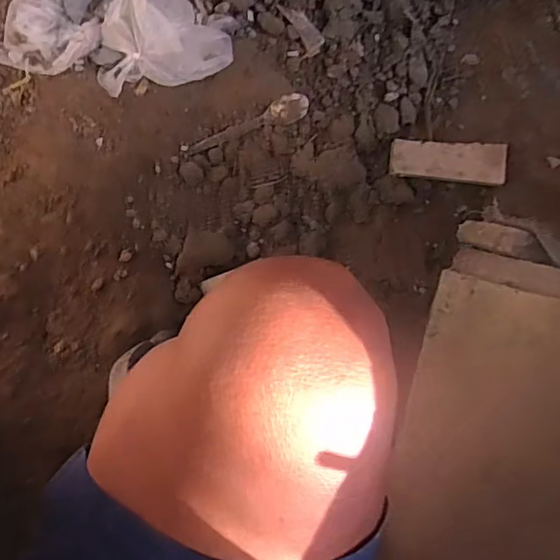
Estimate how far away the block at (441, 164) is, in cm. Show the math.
Edges: (389, 159), (506, 165)
Physical size ≈ 12.4 cm
Apparent size = √((506 − 389)² + (165 − 159)²) = 117 px
Focal length ≈ 560 px
Distance from the camera = focal length × physical size ÷ apparent size = 560 × 12.4 ÷ 117 = 59.4 cm
